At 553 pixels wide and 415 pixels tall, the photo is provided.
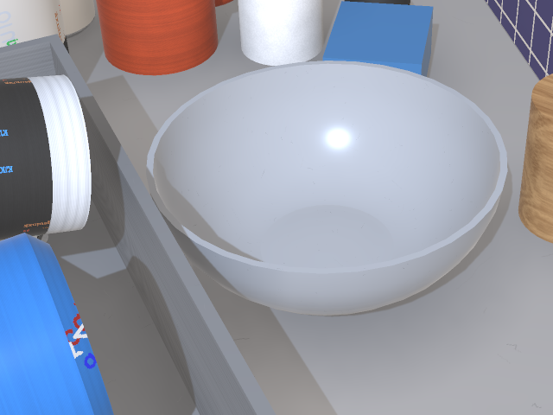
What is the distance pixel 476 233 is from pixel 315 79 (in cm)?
13.8

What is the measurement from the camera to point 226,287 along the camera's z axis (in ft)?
1.52

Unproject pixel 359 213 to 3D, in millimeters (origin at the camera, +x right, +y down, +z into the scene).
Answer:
(40, 3, 538)

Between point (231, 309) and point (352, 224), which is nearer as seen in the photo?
point (231, 309)

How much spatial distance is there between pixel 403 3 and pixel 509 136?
116 mm

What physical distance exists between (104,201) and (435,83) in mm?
166

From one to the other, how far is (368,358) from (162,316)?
8.8 centimetres

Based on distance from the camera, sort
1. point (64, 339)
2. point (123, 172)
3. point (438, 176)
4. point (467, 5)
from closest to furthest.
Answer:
point (64, 339)
point (123, 172)
point (438, 176)
point (467, 5)

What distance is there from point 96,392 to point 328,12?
1.375 ft

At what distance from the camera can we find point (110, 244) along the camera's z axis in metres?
0.53

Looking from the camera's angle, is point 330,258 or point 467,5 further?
point 467,5

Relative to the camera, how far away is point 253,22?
2.114 feet

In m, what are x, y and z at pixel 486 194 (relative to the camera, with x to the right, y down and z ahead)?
(0.092, -0.006, 0.490)

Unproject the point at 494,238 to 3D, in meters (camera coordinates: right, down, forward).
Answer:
(0.103, 0.014, 0.526)

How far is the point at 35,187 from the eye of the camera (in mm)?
419

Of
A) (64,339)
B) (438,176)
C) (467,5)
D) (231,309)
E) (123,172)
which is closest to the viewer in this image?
(64,339)

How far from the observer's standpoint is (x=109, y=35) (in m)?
0.65

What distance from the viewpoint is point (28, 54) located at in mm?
539

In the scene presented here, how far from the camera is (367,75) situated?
21.47 inches

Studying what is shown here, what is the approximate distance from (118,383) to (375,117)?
188 millimetres

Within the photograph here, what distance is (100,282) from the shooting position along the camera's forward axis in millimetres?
509

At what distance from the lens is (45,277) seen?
33.7cm
